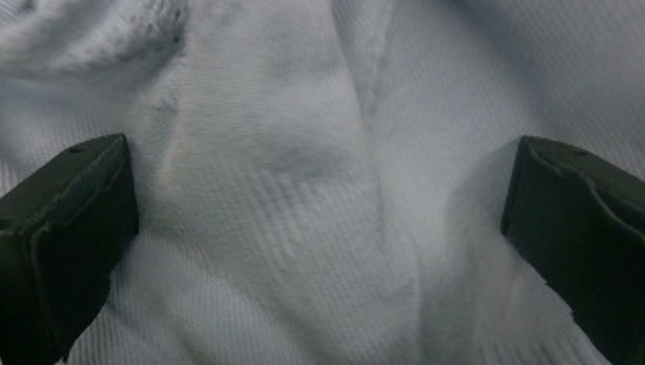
From where the picture was taken, the crumpled pale blue cloth near x=284, y=237 is about 95 millimetres away.
The vector from point x=309, y=107 to the crumpled pale blue cloth near x=284, y=237 has a length of 28 millimetres.
Measured point to point, point x=80, y=300 and point x=7, y=213 are 20 millimetres apart.
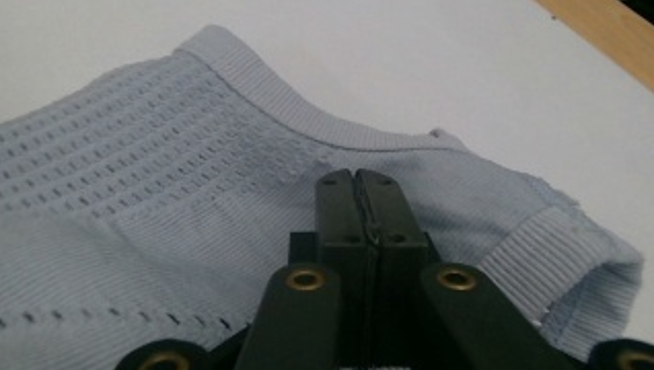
From where the picture was taken, the ribbed hem near x=291, y=103 is about 100 millimetres away.
The vector from point x=173, y=179 to the ribbed hem near x=291, y=103 has a length of 30 millimetres.
Measured point to point, point x=465, y=72 and point x=258, y=268 are 130 millimetres apart.
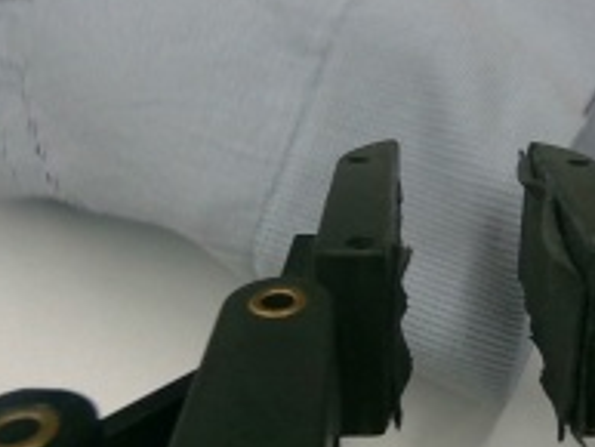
From where the picture was taken, the garment near x=226, y=57 is about 162 millimetres away.
The vector from point x=423, y=238 to the garment near x=226, y=57 has a length of 65 millimetres.
Measured point to point, point x=238, y=90 and point x=29, y=260 are 97 millimetres apart.
